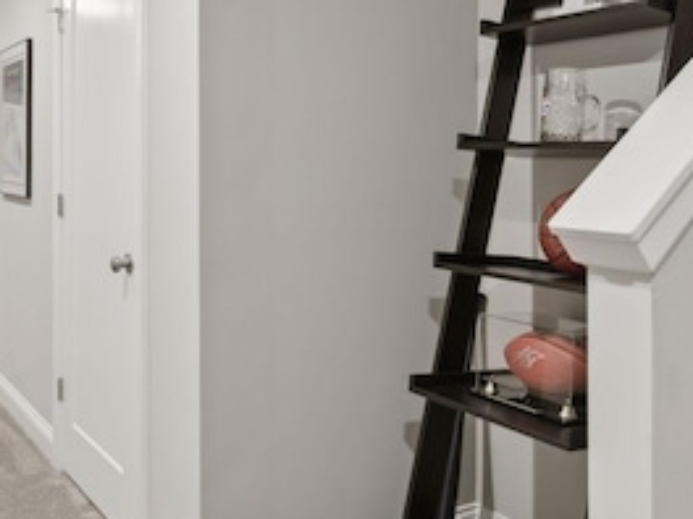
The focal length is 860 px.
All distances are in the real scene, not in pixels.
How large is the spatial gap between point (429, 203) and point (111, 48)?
1.14m

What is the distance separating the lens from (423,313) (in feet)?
8.72

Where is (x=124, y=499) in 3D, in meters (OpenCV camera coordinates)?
(-0.70, 0.75, 2.75)

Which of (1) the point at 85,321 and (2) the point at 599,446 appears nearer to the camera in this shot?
(2) the point at 599,446

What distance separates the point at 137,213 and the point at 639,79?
1439 millimetres

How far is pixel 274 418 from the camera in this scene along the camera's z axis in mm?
2400

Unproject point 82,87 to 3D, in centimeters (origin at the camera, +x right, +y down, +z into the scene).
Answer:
(-95, -62, 298)

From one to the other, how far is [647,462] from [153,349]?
4.74ft

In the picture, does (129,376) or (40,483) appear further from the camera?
(40,483)

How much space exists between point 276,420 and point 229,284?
16.2 inches

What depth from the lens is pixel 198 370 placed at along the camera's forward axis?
2.26 m

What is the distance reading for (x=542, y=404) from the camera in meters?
2.09

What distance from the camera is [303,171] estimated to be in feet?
7.78

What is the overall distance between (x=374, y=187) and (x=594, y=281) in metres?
1.07

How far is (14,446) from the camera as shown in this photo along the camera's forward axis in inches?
142

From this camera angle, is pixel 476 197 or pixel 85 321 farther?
pixel 85 321

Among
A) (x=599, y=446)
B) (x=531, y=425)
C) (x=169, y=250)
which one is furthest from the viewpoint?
(x=169, y=250)

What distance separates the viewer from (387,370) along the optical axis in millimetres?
2604

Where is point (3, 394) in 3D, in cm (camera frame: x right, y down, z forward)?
(-169, 66, 419)

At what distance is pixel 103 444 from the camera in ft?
9.62

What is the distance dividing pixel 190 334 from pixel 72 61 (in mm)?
1357

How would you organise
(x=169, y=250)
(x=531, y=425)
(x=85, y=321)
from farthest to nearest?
1. (x=85, y=321)
2. (x=169, y=250)
3. (x=531, y=425)

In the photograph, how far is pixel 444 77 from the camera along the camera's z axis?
2620mm
